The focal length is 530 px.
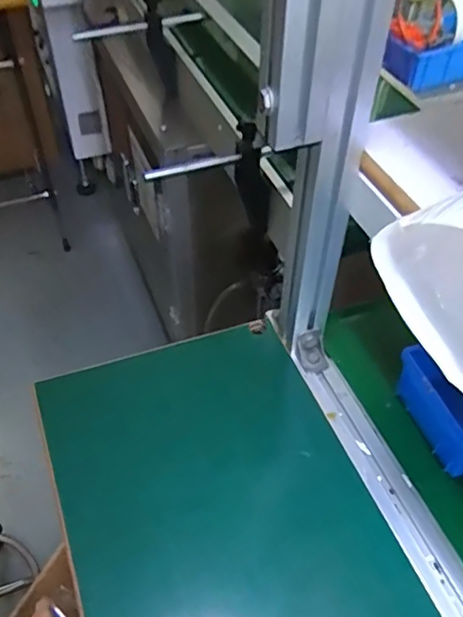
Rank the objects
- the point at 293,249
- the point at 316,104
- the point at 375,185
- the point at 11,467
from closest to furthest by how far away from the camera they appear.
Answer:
the point at 316,104
the point at 375,185
the point at 293,249
the point at 11,467

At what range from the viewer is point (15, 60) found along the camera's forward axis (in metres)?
1.546

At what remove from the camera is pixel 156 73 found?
1.149 meters

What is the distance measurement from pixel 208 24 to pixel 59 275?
3.582 feet

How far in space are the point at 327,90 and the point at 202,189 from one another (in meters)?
0.656

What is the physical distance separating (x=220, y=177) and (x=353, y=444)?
0.645 m

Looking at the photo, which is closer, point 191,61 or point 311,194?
point 311,194

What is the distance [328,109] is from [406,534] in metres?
0.370

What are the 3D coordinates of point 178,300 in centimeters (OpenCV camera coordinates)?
(-13.4, -0.2, 134.4)

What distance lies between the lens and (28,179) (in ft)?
6.311

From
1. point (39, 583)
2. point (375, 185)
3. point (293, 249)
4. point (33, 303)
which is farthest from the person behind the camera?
point (33, 303)

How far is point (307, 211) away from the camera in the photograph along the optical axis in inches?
21.04

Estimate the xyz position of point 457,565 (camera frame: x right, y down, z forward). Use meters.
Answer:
(0.212, 0.242, 0.462)

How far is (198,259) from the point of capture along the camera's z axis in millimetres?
1250

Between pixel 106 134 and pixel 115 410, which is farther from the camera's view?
pixel 106 134

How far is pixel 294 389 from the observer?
1.931 feet

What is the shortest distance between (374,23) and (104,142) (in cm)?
165.5

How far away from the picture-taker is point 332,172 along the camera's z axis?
503 mm

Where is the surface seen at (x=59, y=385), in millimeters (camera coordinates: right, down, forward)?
(-199, 93, 599)

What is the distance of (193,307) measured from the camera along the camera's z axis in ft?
4.399

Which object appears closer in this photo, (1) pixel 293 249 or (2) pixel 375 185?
(2) pixel 375 185

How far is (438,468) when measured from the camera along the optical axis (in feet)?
1.757

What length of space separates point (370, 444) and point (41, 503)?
0.965m
